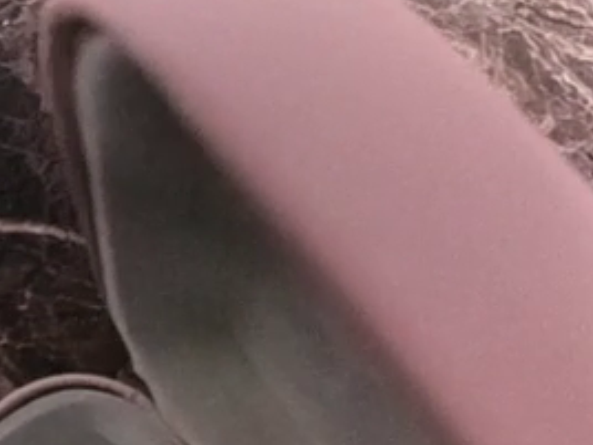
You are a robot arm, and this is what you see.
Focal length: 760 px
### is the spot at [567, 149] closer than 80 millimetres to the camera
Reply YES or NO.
NO

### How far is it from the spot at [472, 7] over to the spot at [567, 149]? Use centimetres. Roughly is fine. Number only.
3

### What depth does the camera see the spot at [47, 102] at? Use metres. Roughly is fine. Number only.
0.13

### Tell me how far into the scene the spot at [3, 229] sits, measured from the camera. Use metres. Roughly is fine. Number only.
0.12

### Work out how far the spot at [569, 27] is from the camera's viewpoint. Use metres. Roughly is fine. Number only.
0.14

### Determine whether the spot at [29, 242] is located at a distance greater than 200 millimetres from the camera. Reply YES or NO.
NO

